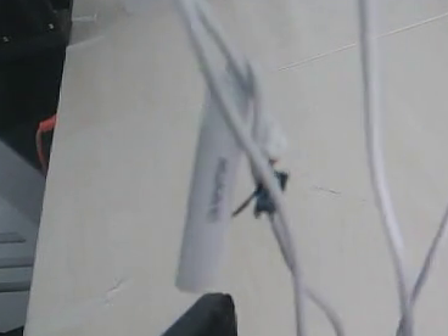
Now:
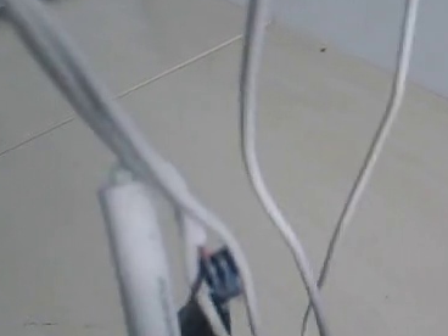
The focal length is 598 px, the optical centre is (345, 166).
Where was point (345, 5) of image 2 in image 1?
out of view
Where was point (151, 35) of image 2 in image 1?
out of view
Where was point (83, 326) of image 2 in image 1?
[360, 200]
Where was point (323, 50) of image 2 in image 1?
out of view
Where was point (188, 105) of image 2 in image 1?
out of view
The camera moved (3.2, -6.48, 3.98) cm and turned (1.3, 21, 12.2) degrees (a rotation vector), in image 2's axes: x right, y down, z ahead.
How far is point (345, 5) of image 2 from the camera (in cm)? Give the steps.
In image 1: out of view, so can't triangulate
Depth ≈ 68.9 cm
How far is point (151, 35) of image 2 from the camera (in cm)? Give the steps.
In image 1: out of view, so can't triangulate
Depth ≈ 84.9 cm
